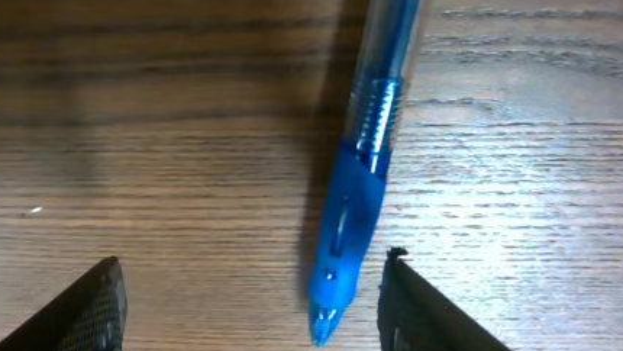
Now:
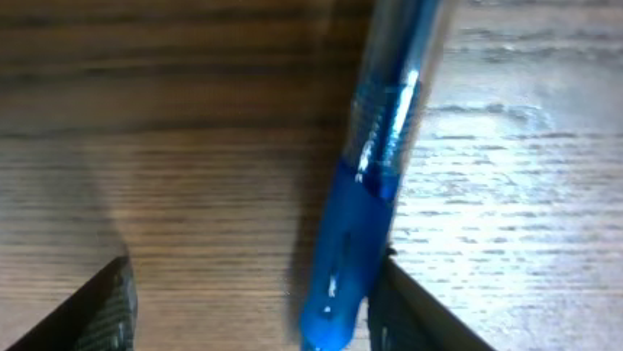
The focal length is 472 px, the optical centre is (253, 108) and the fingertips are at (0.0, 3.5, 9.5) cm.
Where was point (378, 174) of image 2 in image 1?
[372, 150]
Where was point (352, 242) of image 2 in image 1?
[352, 212]
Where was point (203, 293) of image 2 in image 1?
[225, 264]
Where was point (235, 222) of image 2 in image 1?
[253, 198]
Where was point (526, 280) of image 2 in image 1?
[502, 253]
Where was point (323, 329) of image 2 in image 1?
[329, 288]
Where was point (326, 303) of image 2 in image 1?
[331, 267]
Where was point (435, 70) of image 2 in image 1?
[415, 68]
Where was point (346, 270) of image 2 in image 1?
[347, 235]
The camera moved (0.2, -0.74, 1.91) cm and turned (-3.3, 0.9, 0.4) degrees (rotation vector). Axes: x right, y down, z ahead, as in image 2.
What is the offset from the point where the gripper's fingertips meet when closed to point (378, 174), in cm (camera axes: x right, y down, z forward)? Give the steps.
Match in image 1: (372, 150)
Lens distortion: small
With the camera's turn undone = (372, 150) rotated by (3.3, -0.9, -0.4) degrees = (364, 122)
Parallax in y = 122 − 174 = -52 px
Pixels from centre = 122 − 108 = 14 px
Depth = (focal length × move down − pixels from centre × move ahead) / parallax = (472 × (-0.74) − 14 × 1.91) / (-52) = (-349.28 − 26.74) / (-52) = -376.02 / (-52) = 7.2 cm
Right of the camera = (x − centre x) × depth / focal length = (378 − 253) × 7.2 / 472 = 1.9 cm
Down from the camera = (y − centre y) × depth / focal length = (174 − 108) × 7.2 / 472 = 1.0 cm
Offset = (right, down, depth) − fingertips = (1.9, 1.0, 7.2) − (0.0, 3.5, 9.5) = (1.9, -2.5, -2.3) cm
Is that point where the fingertips would close? no
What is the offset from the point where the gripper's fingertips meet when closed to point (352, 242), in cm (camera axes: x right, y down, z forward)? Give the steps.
Match in image 1: (352, 212)
Lens distortion: small
With the camera's turn undone = (352, 212) rotated by (3.3, -0.9, -0.4) degrees = (344, 183)
Parallax in y = 183 − 242 = -59 px
Pixels from centre = 183 − 108 = 75 px
Depth = (focal length × move down − pixels from centre × move ahead) / parallax = (472 × (-0.74) − 75 × 1.91) / (-59) = (-349.28 − 143.25) / (-59) = -492.53 / (-59) = 8.3 cm
Right of the camera = (x − centre x) × depth / focal length = (352 − 253) × 8.3 / 472 = 1.7 cm
Down from the camera = (y − centre y) × depth / focal length = (242 − 108) × 8.3 / 472 = 2.4 cm
Offset = (right, down, depth) − fingertips = (1.7, 2.4, 8.3) − (0.0, 3.5, 9.5) = (1.7, -1.1, -1.2) cm
Is that point where the fingertips would close? maybe
